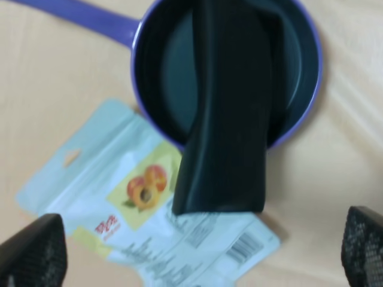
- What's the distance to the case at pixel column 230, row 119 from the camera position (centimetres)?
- Around 25.0 cm.
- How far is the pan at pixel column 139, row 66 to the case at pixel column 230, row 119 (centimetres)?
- Around 8.6 cm.
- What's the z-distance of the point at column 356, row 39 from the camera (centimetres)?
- Around 31.0 cm.
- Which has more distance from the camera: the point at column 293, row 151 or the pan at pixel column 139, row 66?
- The point at column 293, row 151.
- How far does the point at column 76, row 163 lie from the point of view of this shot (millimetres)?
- Around 311 mm.
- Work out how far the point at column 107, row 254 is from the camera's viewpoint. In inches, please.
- Around 13.6 in.
